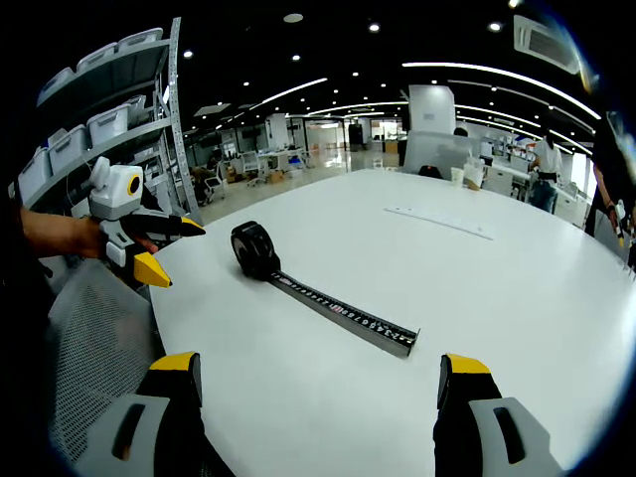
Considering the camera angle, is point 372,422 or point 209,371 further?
point 209,371

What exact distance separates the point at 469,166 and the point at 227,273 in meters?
1.010

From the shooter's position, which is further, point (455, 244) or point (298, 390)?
point (455, 244)

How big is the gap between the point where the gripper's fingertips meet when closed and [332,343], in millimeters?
98

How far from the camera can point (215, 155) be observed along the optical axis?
4.675m

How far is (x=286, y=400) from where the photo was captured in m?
0.158

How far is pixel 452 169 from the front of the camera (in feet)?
2.495

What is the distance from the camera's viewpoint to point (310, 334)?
0.227m

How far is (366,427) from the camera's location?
13.0 cm

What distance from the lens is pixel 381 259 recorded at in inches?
13.50

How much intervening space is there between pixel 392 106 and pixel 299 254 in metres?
5.934

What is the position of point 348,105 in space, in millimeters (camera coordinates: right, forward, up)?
(727, 4557, 3897)

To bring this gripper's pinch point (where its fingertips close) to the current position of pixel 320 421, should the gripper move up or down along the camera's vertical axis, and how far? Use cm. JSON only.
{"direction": "down", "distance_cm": 8.4}

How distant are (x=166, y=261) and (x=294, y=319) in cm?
39.5

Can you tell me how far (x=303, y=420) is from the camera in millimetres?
140

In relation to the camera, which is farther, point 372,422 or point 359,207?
point 359,207

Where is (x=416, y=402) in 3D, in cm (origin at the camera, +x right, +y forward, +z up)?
(8.8, 14.2, -13.7)

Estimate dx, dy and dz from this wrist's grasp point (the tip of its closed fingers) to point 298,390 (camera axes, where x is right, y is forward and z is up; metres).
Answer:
(-0.025, 0.043, -0.068)

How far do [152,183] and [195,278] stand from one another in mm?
866

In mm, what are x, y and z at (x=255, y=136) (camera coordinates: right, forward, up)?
(-1805, 5013, 3232)

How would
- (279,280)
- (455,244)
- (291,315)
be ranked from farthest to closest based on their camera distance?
(455,244), (279,280), (291,315)

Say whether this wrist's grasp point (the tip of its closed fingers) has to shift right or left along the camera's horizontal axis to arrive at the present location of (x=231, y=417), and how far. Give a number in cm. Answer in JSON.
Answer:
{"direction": "left", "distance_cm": 8.7}

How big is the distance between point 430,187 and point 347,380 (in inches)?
31.98

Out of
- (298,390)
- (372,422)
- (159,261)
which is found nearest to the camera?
(372,422)

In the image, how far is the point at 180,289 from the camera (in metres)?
0.325

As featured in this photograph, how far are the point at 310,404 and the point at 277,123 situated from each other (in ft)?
19.729

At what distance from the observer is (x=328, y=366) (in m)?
0.191
